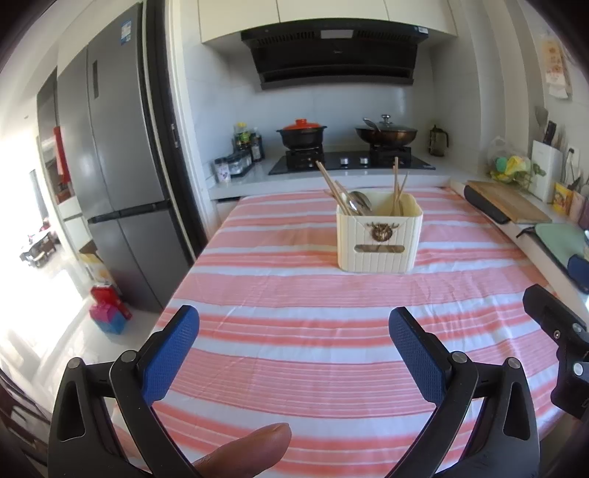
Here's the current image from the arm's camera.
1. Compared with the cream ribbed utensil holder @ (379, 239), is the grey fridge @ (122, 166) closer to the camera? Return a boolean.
False
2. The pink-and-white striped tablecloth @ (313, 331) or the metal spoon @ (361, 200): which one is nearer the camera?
The closer one is the pink-and-white striped tablecloth.
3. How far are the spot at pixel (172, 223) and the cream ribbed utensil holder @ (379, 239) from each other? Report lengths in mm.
898 millimetres
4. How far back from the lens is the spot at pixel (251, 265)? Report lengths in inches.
Its depth is about 19.7 inches.
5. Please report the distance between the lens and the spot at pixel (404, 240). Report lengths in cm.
I'd estimate 37.7 centimetres.
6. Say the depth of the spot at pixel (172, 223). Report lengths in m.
It's 0.937 metres away.
